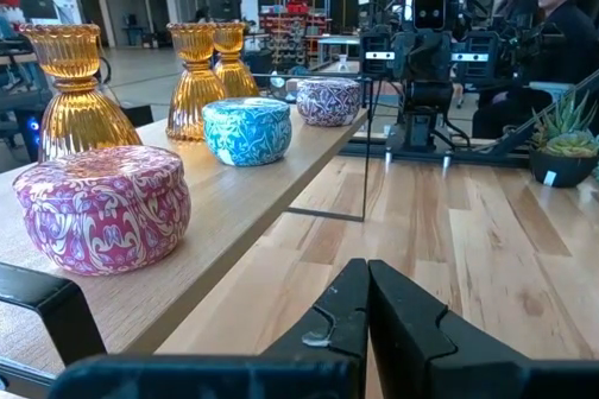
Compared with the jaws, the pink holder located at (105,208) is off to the left.
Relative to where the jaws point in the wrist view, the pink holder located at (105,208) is 10 millimetres up.
